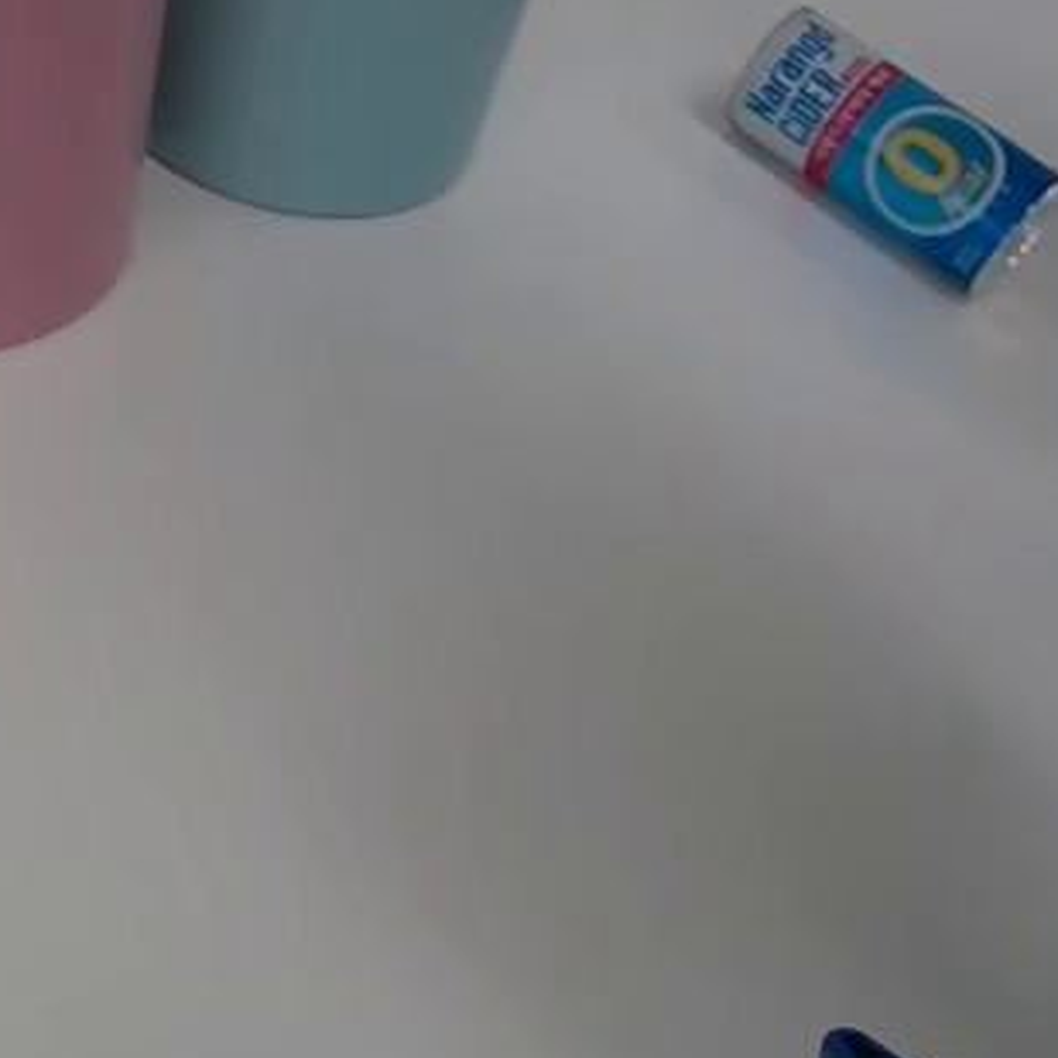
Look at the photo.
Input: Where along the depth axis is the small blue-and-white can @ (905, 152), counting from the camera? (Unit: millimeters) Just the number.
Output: 517
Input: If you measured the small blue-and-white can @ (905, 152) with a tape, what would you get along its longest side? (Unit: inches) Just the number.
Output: 5.1
